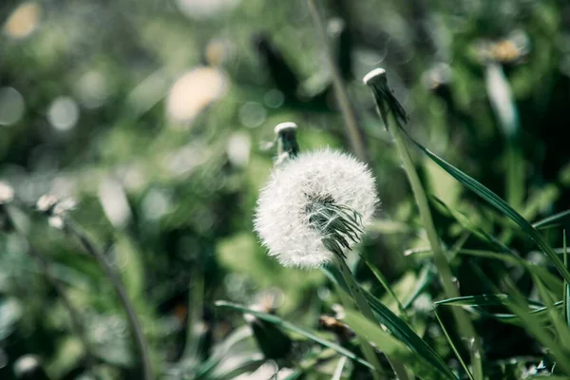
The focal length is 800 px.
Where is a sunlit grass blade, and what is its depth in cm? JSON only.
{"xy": [294, 330], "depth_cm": 27.1}
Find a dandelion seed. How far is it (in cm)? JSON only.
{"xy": [314, 207], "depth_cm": 23.9}
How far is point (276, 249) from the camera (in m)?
0.240
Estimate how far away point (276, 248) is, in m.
0.240
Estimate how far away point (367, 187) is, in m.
0.243
